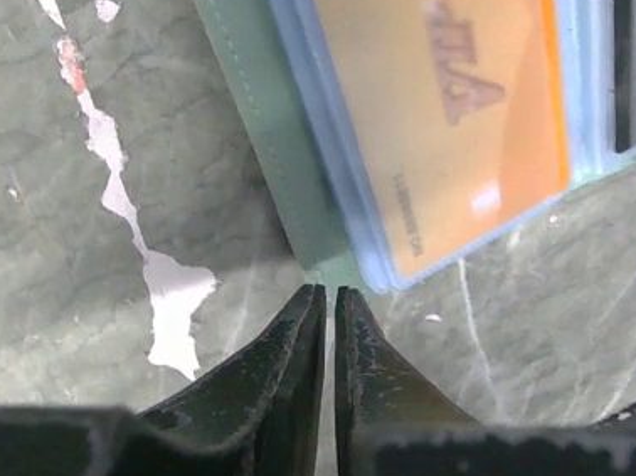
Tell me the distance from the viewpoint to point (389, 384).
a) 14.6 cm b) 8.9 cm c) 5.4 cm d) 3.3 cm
b
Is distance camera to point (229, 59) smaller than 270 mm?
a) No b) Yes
b
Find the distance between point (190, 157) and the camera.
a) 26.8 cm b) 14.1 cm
b
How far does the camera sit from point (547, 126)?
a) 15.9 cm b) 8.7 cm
a
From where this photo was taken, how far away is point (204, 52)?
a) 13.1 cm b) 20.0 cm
a
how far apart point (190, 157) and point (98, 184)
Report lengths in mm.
19 mm
